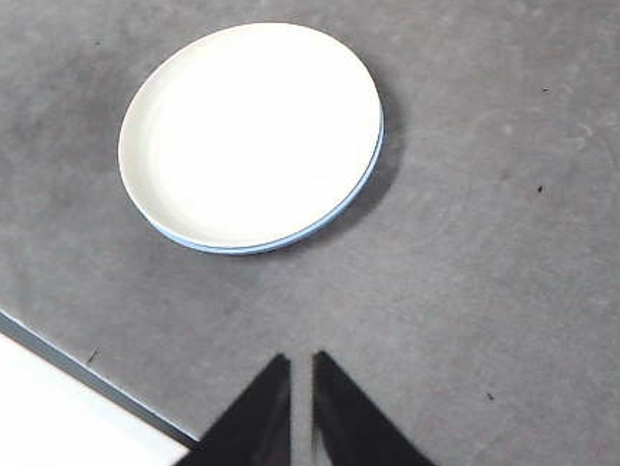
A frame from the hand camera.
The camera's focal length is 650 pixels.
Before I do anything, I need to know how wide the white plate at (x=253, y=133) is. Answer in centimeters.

19.9 centimeters

